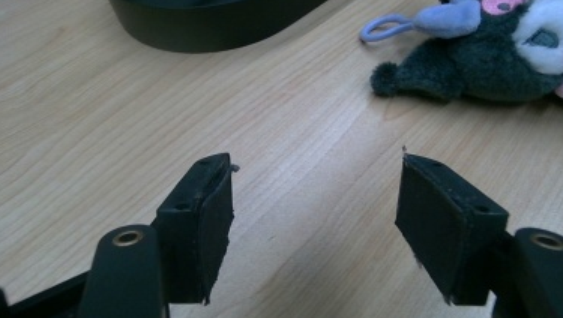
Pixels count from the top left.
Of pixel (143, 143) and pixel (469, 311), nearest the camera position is pixel (469, 311).
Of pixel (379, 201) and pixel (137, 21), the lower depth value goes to pixel (379, 201).
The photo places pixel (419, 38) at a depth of 202 mm.
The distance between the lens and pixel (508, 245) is 68 mm.
